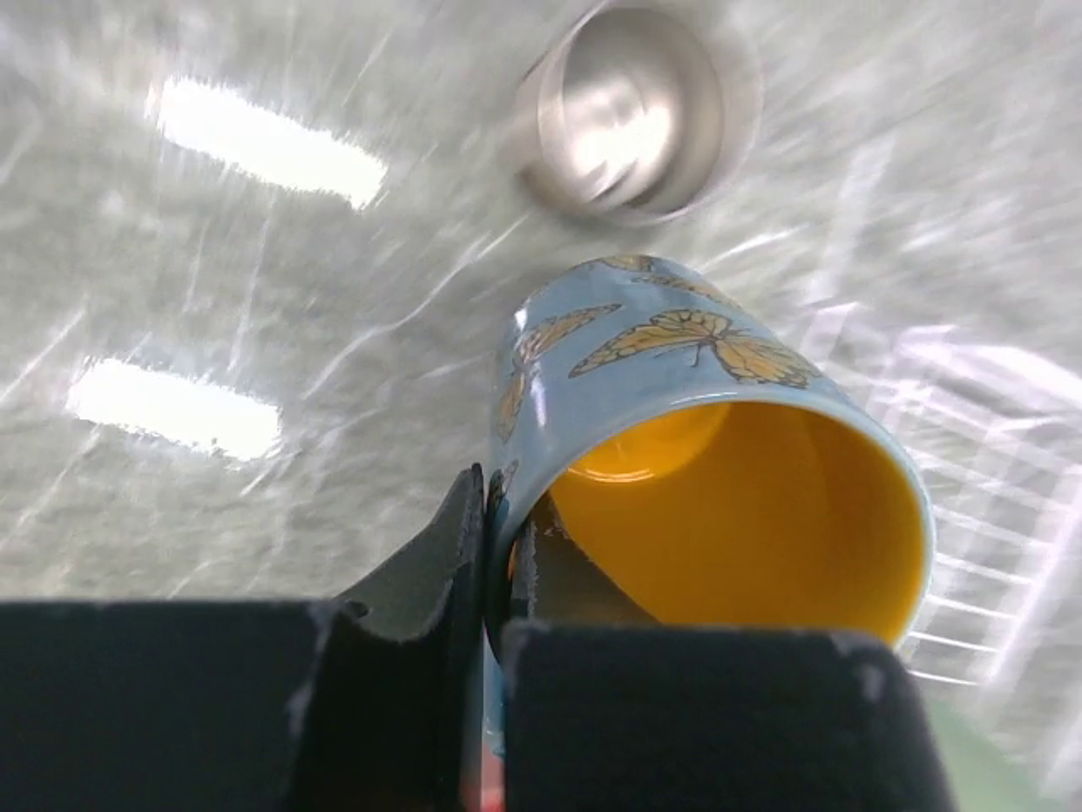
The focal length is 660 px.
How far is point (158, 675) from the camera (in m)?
0.032
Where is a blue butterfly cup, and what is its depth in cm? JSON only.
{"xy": [710, 491], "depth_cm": 19.5}
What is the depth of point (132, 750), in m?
0.030
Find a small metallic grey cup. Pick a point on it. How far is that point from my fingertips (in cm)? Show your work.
Where the fingertips would meet: pixel (512, 489), depth ≈ 14.9 cm
Small metallic grey cup: pixel (634, 110), depth ≈ 31.0 cm
Forward = object depth - fingertip depth = 31.0 - 14.9 = 16.1 cm
Right of the fingertips ≈ 5.1 cm
Down from the fingertips ≈ -15.9 cm
Straight-line distance = sqrt(forward^2 + right^2 + down^2) = sqrt(16.1^2 + 5.1^2 + (-15.9)^2) = 23.2 cm
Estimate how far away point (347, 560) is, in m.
0.334
